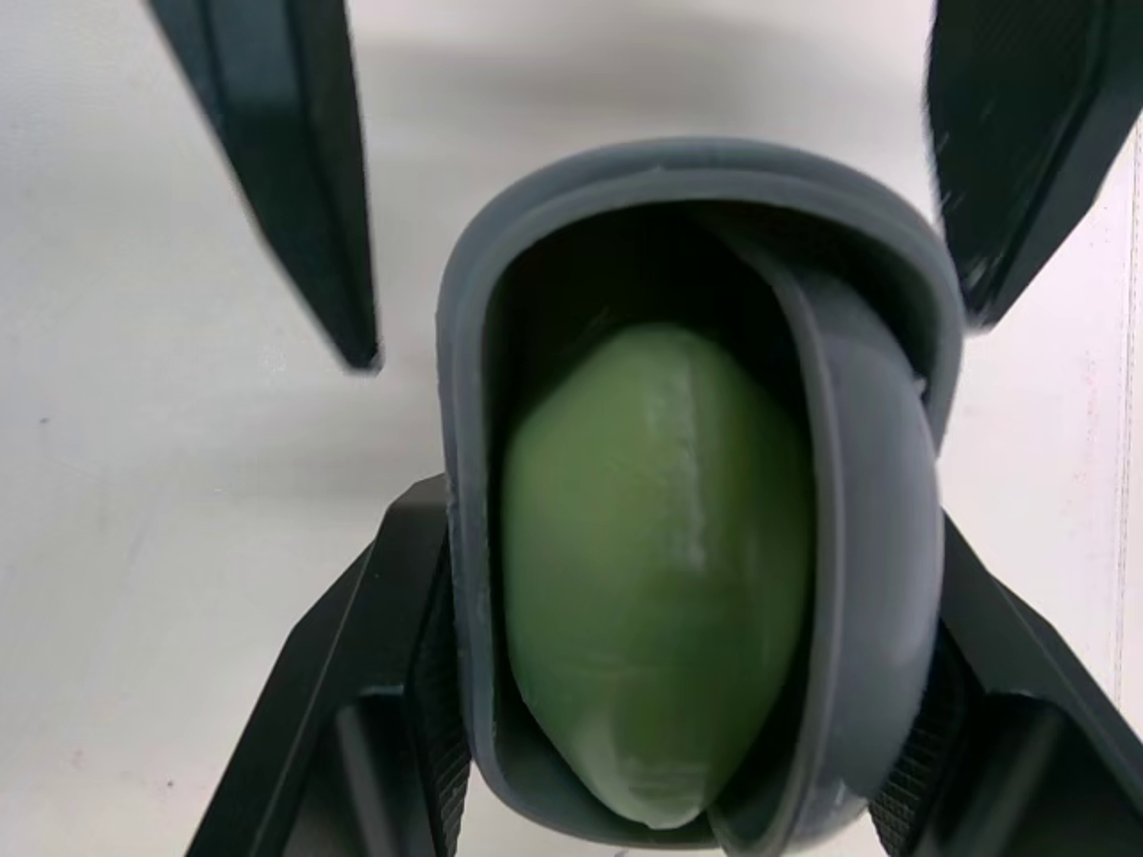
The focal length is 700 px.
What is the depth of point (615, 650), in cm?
5.5
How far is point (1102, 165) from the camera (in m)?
0.08
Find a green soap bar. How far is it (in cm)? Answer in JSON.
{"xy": [656, 561], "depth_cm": 5.3}
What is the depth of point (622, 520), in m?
0.05
